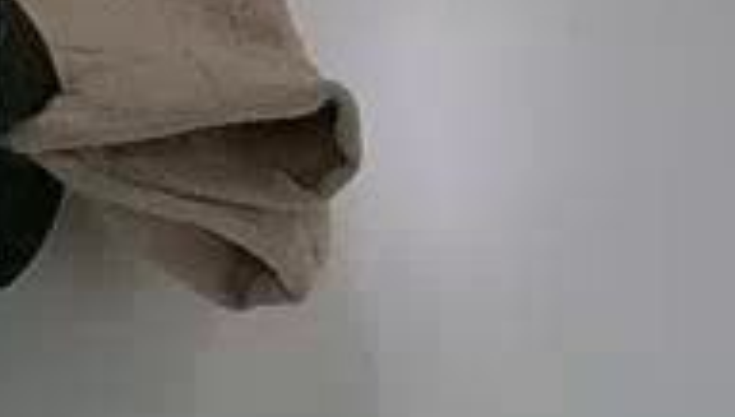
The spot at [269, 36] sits 27.4 cm from the camera.
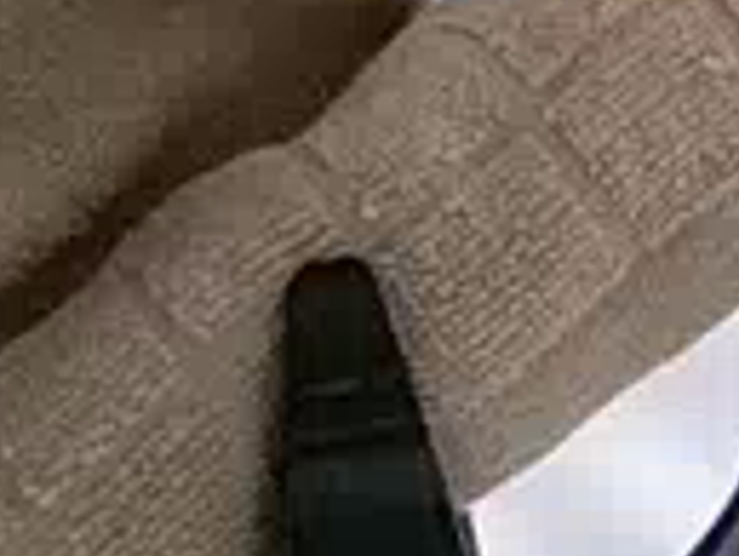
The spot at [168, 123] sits 23.5 cm from the camera.
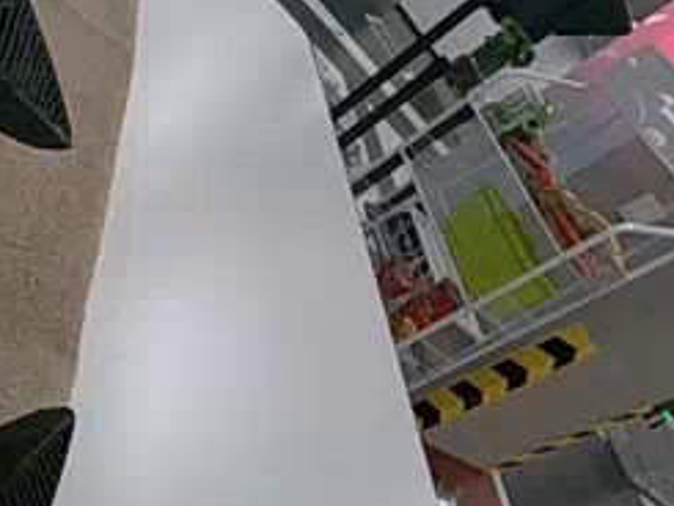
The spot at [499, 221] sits 175.1 cm from the camera.
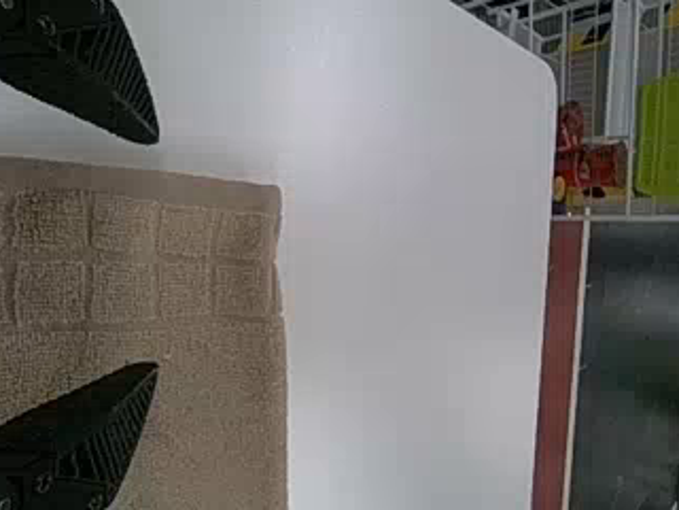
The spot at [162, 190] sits 21.6 cm from the camera.
